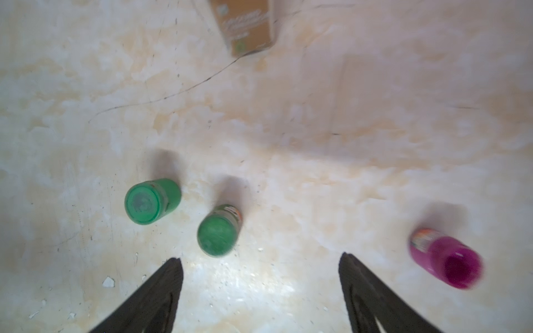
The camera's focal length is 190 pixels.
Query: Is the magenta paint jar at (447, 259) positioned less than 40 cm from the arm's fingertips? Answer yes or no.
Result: yes
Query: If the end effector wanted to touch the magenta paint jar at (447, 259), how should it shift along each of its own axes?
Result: right 15.1 cm / down 4.7 cm / forward 4.1 cm
